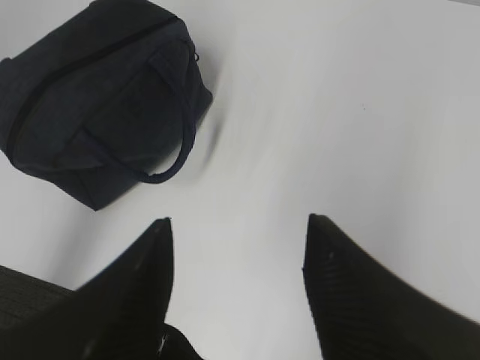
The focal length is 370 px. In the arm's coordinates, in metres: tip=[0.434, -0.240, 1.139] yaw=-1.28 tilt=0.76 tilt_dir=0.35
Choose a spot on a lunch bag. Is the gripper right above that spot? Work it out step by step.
Lunch bag: at (97, 97)
Going straight down, the gripper lands at: (249, 279)
Offset right in the picture: about -0.145 m
Offset up in the picture: about 0.169 m
Picture right, in the arm's axes = (cos(yaw), sin(yaw)) = (cos(-1.28), sin(-1.28)) = (0.287, -0.958)
Picture up, in the arm's axes = (-sin(yaw), cos(yaw)) = (0.958, 0.287)
Move = offset right * picture right + offset up * picture up = -0.145 * (0.287, -0.958) + 0.169 * (0.958, 0.287) = (0.120, 0.187) m
New position = tip + move = (0.434, -0.240) + (0.120, 0.187) = (0.554, -0.053) m
Distance to move = sqrt(0.120^2 + 0.187^2) = 0.222 m
Lined up (within 0.02 m)? 0.222 >= 0.02, so no
